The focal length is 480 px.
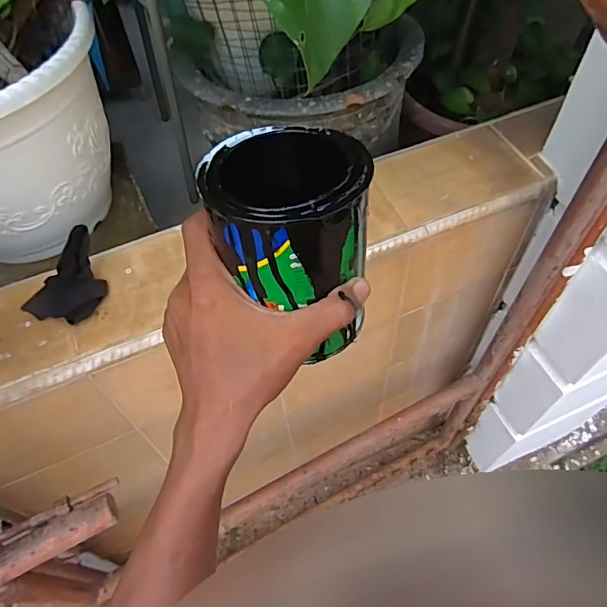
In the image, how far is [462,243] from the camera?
0.78m

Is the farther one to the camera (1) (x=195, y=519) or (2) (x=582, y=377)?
(2) (x=582, y=377)

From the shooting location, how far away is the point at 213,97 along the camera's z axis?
764 millimetres

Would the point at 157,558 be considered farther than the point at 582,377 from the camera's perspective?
No

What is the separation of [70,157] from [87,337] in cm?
25.2

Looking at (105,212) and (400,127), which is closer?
(105,212)

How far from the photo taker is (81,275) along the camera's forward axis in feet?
2.09

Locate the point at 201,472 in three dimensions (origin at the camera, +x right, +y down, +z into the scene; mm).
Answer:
(-61, 101, 285)

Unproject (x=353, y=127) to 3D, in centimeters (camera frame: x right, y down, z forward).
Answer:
(8.4, -29.5, 80.1)

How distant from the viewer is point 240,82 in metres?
0.79

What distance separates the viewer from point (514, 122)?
809 millimetres

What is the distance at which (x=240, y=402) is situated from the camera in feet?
0.93

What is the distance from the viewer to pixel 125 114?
4.893 ft

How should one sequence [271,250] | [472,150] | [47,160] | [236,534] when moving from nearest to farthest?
[271,250], [47,160], [472,150], [236,534]

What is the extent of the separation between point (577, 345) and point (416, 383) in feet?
1.32

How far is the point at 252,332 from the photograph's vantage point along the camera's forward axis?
0.943ft

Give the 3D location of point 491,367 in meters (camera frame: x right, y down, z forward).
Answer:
(0.394, 0.135, 1.005)

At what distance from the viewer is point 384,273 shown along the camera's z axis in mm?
747

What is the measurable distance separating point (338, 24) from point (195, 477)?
0.44m

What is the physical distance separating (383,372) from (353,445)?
167mm

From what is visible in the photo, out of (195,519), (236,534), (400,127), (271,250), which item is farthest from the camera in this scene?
(236,534)

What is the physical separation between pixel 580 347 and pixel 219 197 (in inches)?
31.77

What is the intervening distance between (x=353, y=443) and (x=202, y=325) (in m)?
0.78
